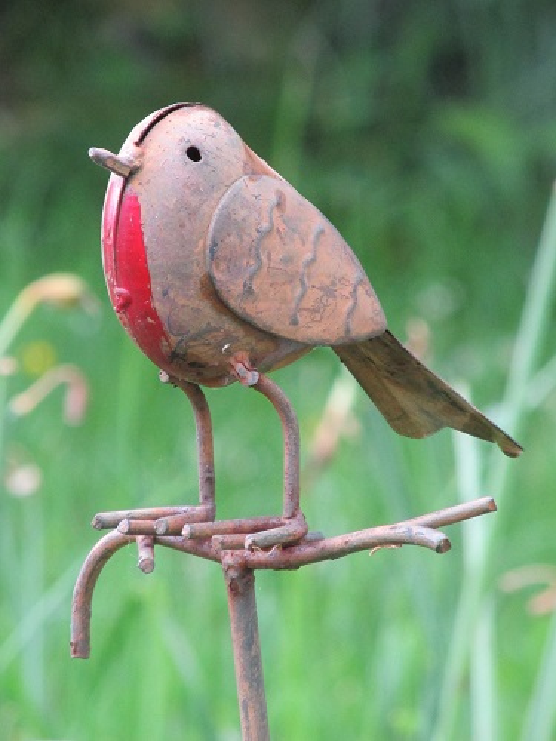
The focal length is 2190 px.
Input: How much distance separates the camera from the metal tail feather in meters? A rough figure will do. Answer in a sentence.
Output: From where the picture was taken, the metal tail feather is about 0.66 meters away.
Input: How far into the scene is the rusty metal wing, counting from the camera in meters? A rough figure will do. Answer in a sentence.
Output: Relative to the camera, the rusty metal wing sits at a depth of 0.61 meters.
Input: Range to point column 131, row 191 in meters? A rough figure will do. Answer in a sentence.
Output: Point column 131, row 191 has a depth from the camera of 0.61 meters.
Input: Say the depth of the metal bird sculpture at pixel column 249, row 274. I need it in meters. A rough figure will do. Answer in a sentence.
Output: The metal bird sculpture at pixel column 249, row 274 appears at a camera distance of 0.61 meters.
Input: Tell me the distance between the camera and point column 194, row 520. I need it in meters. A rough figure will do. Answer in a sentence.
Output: Judging by eye, point column 194, row 520 is 0.62 meters from the camera.
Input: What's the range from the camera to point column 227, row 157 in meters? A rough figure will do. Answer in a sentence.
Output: The depth of point column 227, row 157 is 0.61 meters.
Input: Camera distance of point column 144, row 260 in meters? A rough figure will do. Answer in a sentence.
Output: The depth at point column 144, row 260 is 0.60 meters.
